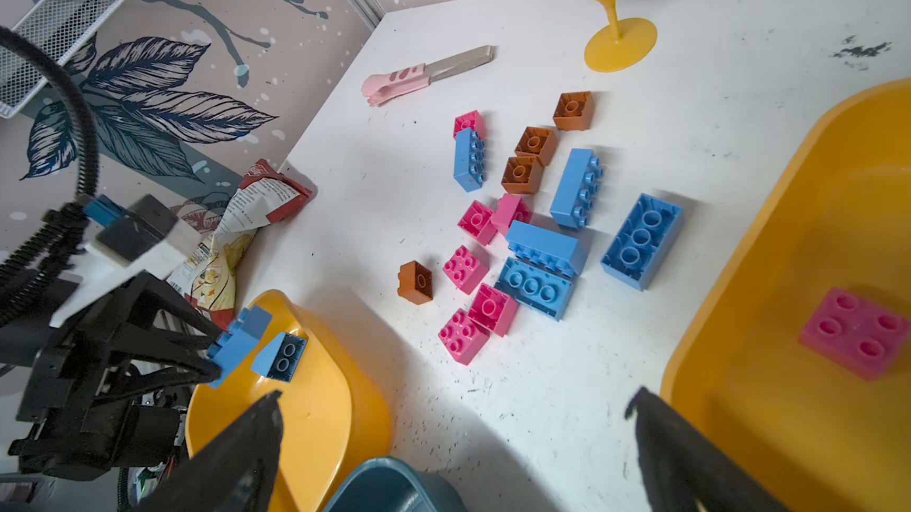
Which way should the camera pan to bring the yellow plastic tray at 852,447 to the centre of the view, right or left?
right
If this image were mirrored top-to-bottom, would the blue brick at 648,232 then be to the right or left of the brown-orange studded plastic brick at 413,276?
right
Of the pink brick at 852,331 and the blue brick at 648,232, how many sit further right in the photo than the blue brick at 648,232: none or one?
one
Which side of the photo is the pink brick at 852,331 not on, left or right?
left
